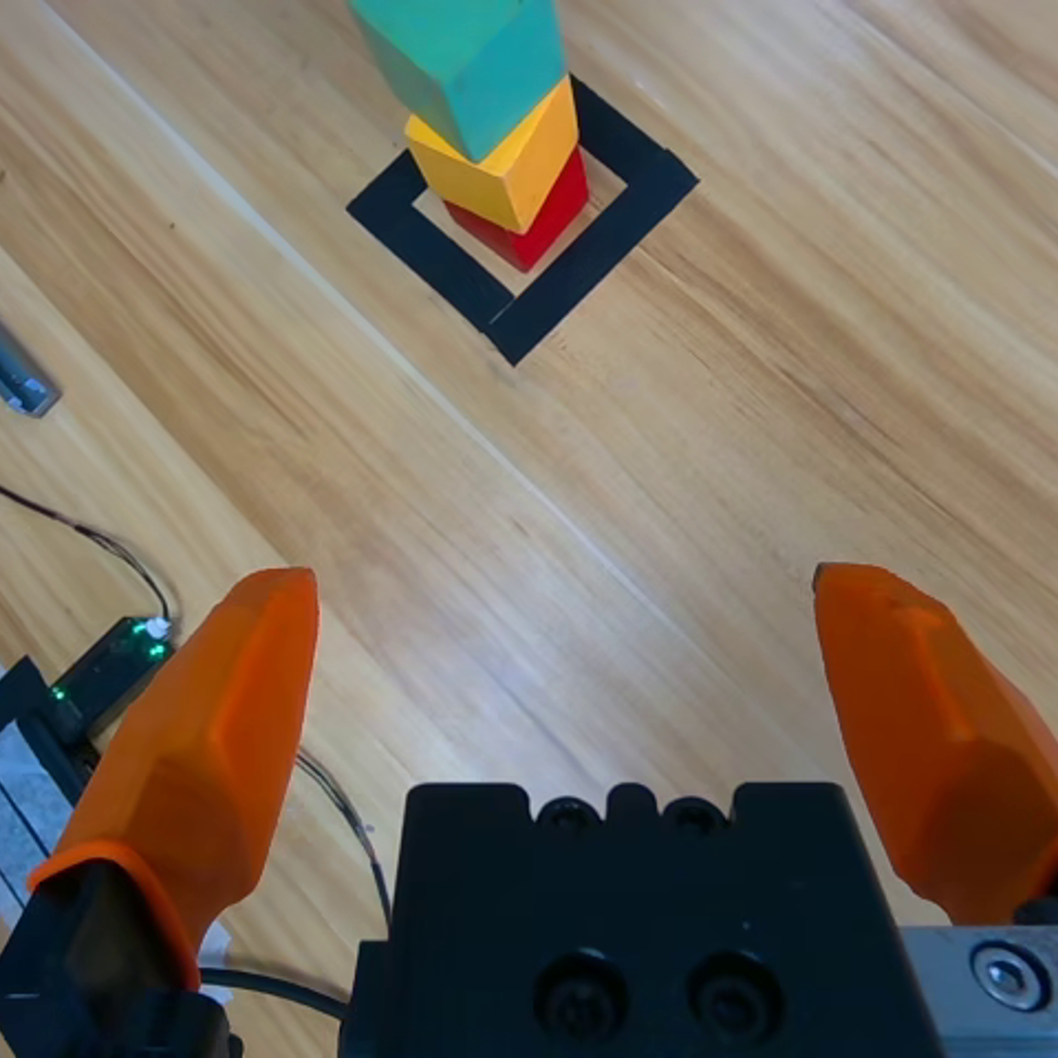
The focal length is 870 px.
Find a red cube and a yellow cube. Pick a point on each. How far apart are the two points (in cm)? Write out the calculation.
Red cube: pixel (565, 199), depth ≈ 32.3 cm
Yellow cube: pixel (505, 188), depth ≈ 27.2 cm
Gap across the image ≈ 2.7 cm
Depth gap = 32.3 − 27.2 = 5.1 cm
Distance = √(gap across the image² + depth gap²) = √(2.7² + 5.1²) = 5.8 cm
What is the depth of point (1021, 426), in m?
0.31
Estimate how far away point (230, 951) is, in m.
0.33
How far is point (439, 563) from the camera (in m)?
0.34
